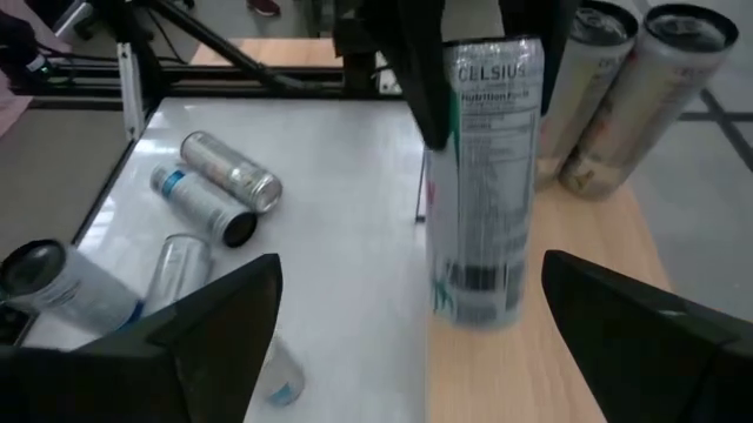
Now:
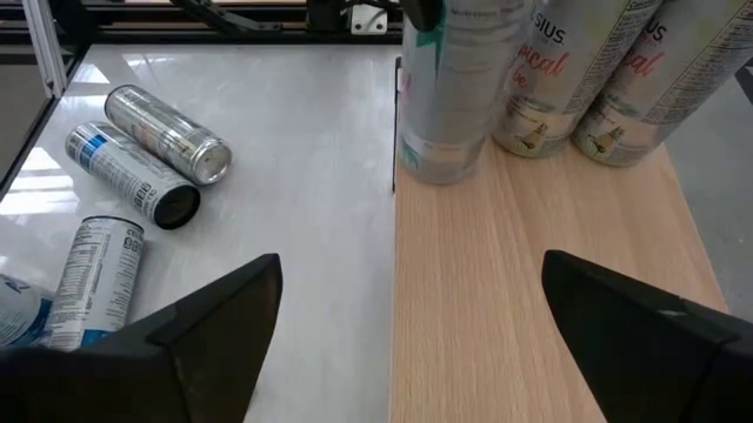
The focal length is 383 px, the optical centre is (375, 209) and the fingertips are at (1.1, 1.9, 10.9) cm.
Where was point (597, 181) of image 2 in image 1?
[579, 211]
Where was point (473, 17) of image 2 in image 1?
[484, 101]
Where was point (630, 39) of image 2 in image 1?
[592, 109]
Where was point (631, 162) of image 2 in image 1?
[603, 197]
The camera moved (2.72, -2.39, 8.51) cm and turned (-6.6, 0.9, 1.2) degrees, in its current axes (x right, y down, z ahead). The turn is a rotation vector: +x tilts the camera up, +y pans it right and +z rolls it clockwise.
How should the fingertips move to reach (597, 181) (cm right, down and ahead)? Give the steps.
Same point in image 1: (579, 211)
Lens distortion: small
Corrected for the turn = (579, 211) rotated by (6.6, -0.9, -1.2) degrees = (572, 163)
Disparity in x = 572 - 597 = -25 px
Pixels from centre = 572 - 375 = 197 px
Depth = (focal length · move right - pixels from centre · move ahead) / disparity = (383 · 2.72 - 197 · 8.51) / (-25) = (1041.76 - 1676.47) / (-25) = -634.71 / (-25) = 25.4 cm
Right of the camera ≈ 14.9 cm
Down from the camera ≈ -1.9 cm
Offset = (right, down, depth) - fingertips = (14.9, -1.9, 25.4) - (1.1, 1.9, 10.9) = (13.8, -3.8, 14.5) cm
Between the fingers? no
